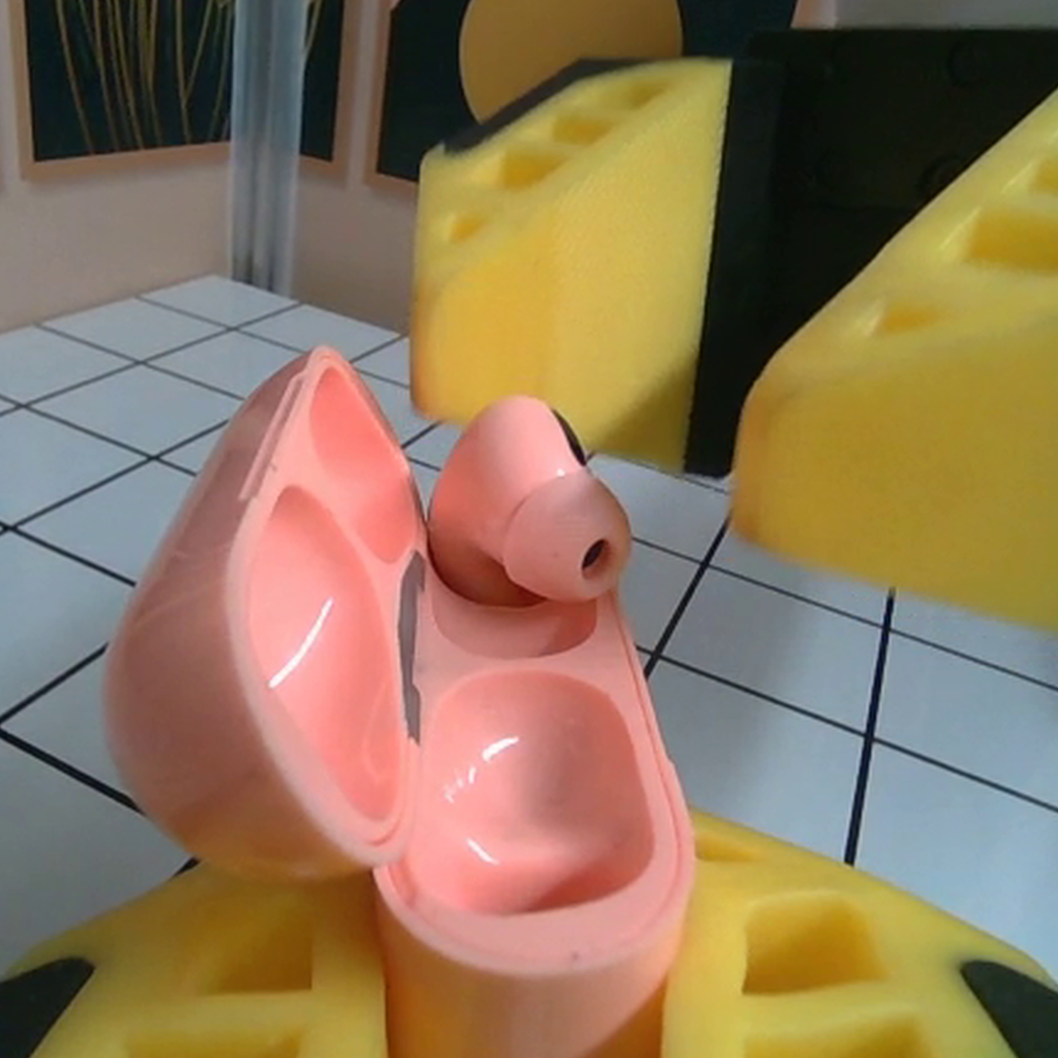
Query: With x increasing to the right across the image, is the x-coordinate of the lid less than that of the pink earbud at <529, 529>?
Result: yes
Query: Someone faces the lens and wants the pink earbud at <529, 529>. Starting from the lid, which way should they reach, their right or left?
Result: left
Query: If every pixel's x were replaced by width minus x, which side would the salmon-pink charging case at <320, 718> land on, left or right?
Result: right
